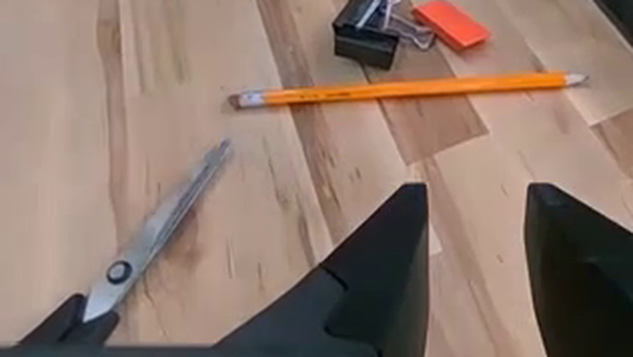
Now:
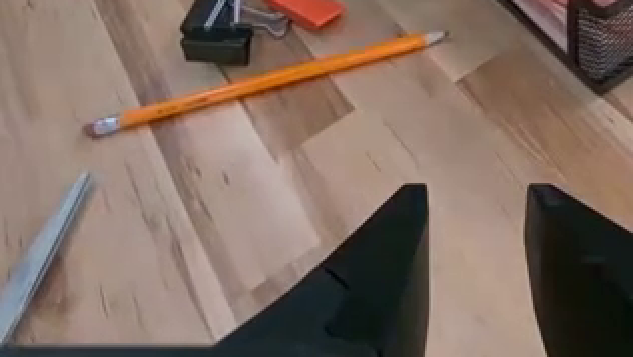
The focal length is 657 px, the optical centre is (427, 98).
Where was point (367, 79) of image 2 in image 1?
[504, 105]
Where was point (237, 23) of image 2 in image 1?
[385, 28]
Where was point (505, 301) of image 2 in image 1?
hidden
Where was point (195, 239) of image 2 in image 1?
[321, 222]
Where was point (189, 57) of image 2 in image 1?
[337, 51]
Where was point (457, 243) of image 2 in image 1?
hidden
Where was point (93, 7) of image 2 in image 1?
out of view
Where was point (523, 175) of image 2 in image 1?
out of view
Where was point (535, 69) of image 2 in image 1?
out of view
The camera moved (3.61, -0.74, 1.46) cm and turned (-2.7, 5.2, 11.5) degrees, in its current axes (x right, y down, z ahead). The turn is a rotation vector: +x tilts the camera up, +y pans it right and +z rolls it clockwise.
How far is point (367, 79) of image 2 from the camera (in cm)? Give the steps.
Same point in image 1: (504, 105)
Lens distortion: small
With the camera's turn undone = (504, 105) rotated by (2.7, -5.2, -11.5) degrees = (441, 65)
Parallax in x = 441 - 367 = 74 px
Pixels from centre = 441 - 427 = 14 px
Depth = (focal length · move right - pixels from centre · move ahead) / parallax = (657 · 3.61 - 14 · 1.46) / 74 = (2371.77 - 20.44) / 74 = 2351.33 / 74 = 31.8 cm
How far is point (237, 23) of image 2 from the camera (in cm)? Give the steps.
Same point in image 1: (385, 28)
Lens distortion: small
With the camera's turn undone = (385, 28) rotated by (2.7, -5.2, -11.5) degrees = (308, 12)
Parallax in x = 308 - 237 = 71 px
Pixels from centre = 308 - 427 = -119 px
Depth = (focal length · move right - pixels from centre · move ahead) / parallax = (657 · 3.61 - (-119) · 1.46) / 71 = (2371.77 - (-173.74)) / 71 = 2545.51 / 71 = 35.9 cm
